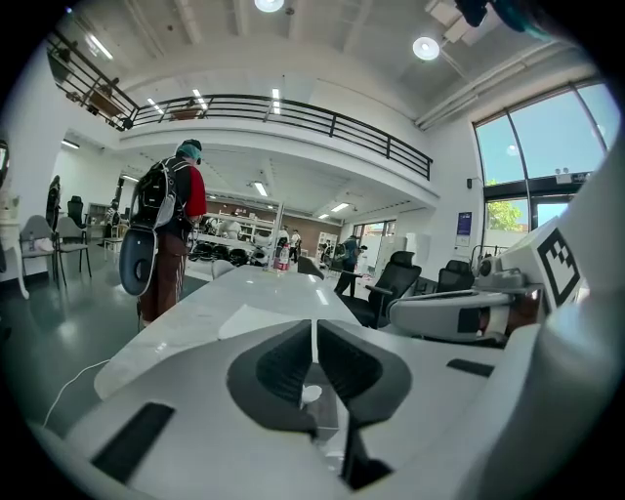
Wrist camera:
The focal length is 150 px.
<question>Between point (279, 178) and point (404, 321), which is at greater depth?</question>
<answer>point (279, 178)</answer>
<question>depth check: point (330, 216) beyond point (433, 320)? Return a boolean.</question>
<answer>True</answer>
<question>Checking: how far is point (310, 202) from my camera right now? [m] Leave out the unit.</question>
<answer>4.73</answer>
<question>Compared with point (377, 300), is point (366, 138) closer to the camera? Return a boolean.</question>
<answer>False</answer>
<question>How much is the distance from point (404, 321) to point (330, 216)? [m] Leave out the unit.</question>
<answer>5.07</answer>
